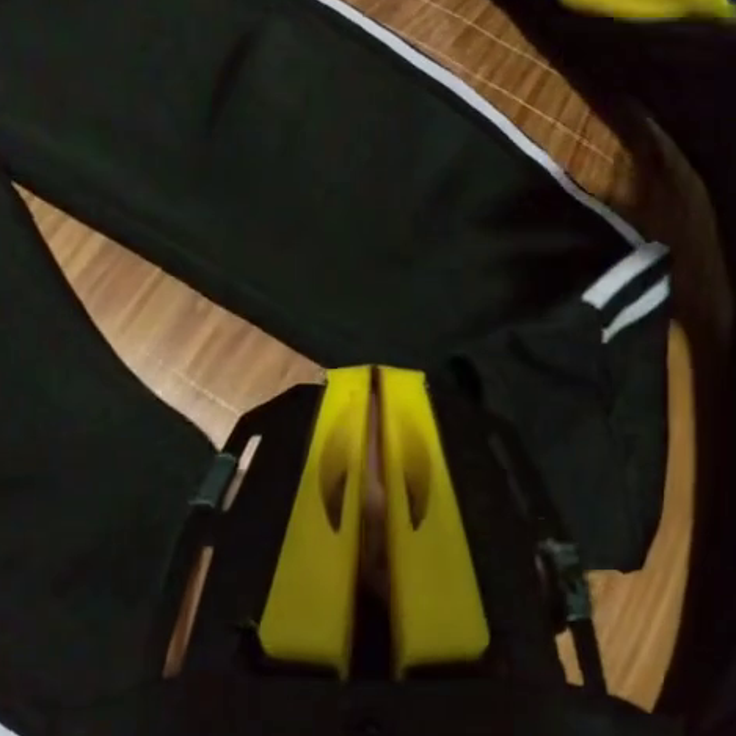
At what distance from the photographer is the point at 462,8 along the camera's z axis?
37.5 cm

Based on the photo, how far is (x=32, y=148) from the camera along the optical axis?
0.239m

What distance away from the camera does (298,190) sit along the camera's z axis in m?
0.269

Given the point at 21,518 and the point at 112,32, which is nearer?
the point at 21,518

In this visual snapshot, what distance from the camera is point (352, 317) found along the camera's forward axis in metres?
0.257

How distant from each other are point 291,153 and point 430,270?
0.123 metres

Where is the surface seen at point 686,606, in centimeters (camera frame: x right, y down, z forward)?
(25.3, 18.7, 26.5)

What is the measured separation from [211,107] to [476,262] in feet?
0.708

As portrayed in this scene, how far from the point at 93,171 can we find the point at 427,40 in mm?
314

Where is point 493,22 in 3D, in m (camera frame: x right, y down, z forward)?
(0.132, -0.366, 0.377)

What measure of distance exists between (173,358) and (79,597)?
15.0 centimetres

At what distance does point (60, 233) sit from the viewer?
0.251m

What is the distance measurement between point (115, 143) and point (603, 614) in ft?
1.530

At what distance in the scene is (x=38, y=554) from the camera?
19.6cm

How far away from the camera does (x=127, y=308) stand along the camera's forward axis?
0.815 feet

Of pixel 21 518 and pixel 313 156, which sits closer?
pixel 21 518

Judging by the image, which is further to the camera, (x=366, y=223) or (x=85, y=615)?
(x=366, y=223)

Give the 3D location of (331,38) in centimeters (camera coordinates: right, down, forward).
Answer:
(-2.9, -26.9, 30.4)

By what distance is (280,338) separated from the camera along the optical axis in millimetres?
256

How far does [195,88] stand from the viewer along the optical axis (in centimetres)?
27.5

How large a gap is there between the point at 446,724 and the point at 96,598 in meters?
0.237
